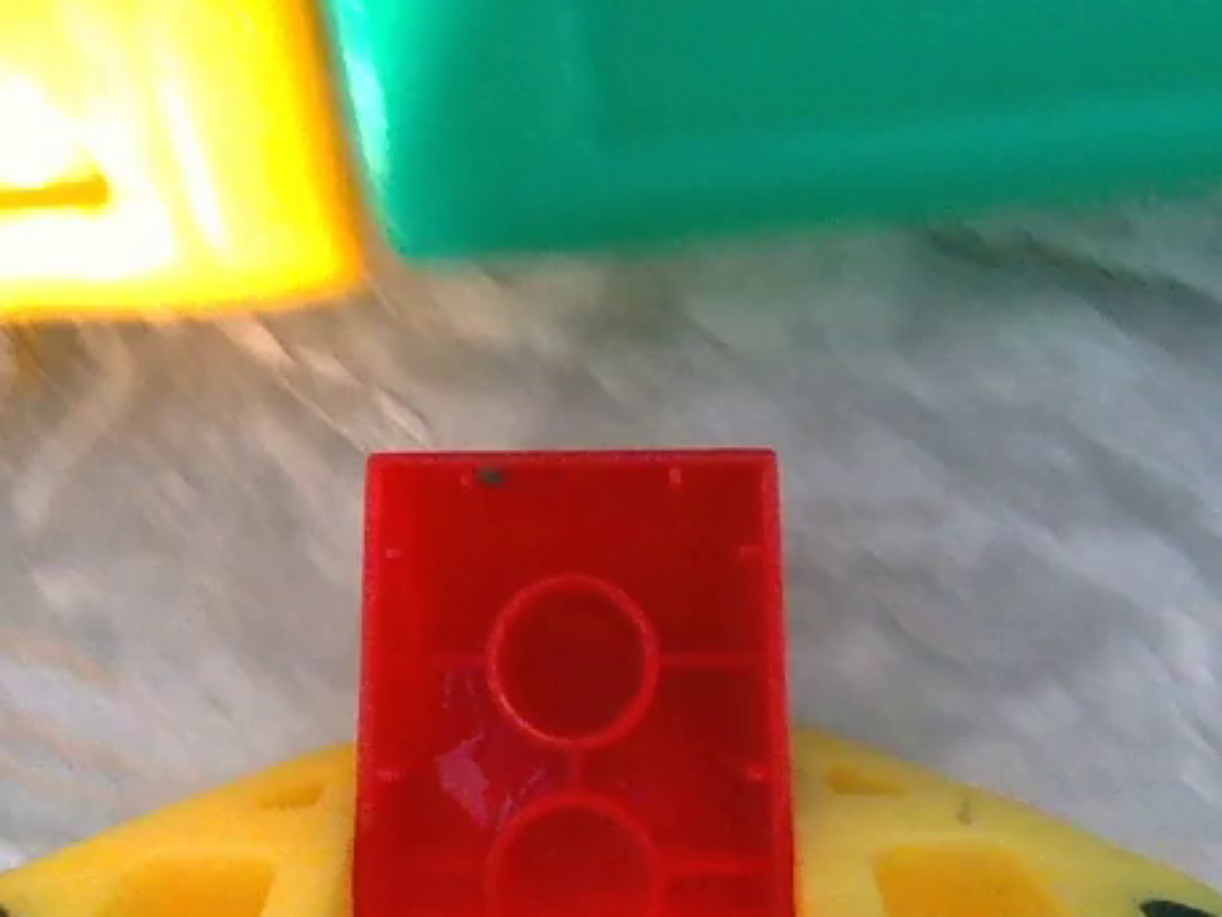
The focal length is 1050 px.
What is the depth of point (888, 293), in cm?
10.6
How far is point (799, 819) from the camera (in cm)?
7.4
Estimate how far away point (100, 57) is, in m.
0.065
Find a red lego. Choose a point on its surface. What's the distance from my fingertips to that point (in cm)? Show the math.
Where the fingertips would meet: at (572, 794), depth ≈ 9.3 cm
Red lego: at (577, 853), depth ≈ 7.0 cm
Ahead = object depth - fingertip depth = 7.0 - 9.3 = -2.3 cm
Right of the fingertips ≈ 0.0 cm
Down from the fingertips ≈ -0.5 cm
Straight-line distance = sqrt(ahead^2 + right^2 + down^2) = sqrt((-2.3)^2 + 0.0^2 + (-0.5)^2) = 2.4 cm
